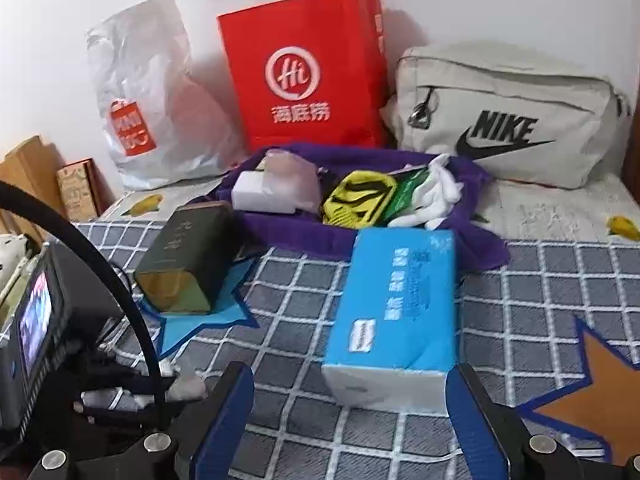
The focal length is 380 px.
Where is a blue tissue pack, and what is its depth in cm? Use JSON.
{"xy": [391, 352], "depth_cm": 24.1}
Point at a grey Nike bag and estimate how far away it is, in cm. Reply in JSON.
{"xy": [529, 116], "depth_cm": 44.6}
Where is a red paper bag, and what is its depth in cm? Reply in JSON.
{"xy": [306, 61], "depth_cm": 48.0}
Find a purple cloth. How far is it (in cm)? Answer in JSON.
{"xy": [482, 250], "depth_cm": 36.5}
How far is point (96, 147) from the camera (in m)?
0.780
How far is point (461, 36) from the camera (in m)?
0.518
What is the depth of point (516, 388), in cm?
26.3
